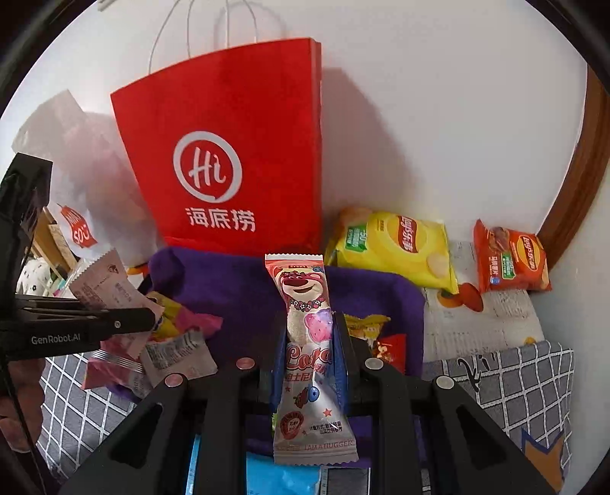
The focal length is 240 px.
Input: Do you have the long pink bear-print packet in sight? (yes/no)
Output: yes
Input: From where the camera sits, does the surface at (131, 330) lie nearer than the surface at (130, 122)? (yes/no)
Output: yes
